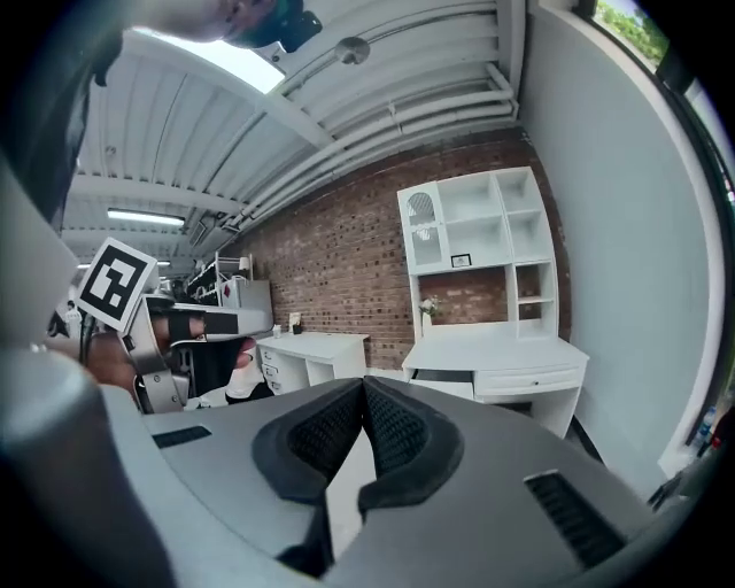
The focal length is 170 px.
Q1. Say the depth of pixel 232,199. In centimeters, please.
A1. 214.9

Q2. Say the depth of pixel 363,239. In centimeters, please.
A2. 168.7

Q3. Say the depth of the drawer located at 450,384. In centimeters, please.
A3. 83.2

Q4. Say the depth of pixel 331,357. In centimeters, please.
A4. 119.1

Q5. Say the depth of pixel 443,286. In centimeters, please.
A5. 137.4

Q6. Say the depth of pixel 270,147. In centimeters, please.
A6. 145.3

